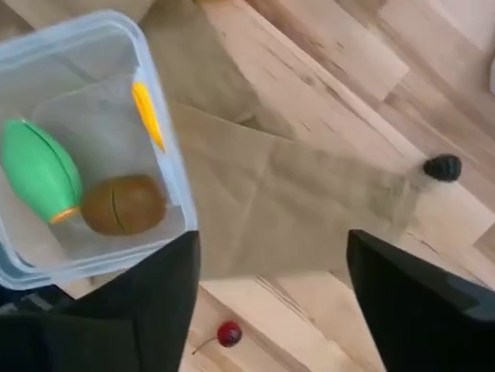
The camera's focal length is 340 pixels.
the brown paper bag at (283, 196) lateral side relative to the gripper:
right
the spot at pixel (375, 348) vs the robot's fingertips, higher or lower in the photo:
lower
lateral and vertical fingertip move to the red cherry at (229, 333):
1.1 inches to the left / 7.3 inches down
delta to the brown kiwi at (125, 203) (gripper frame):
4.1 inches to the left / 1.8 inches down / 5.4 inches forward
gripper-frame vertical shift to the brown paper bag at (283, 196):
2.2 inches down
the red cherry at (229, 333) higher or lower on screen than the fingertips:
lower
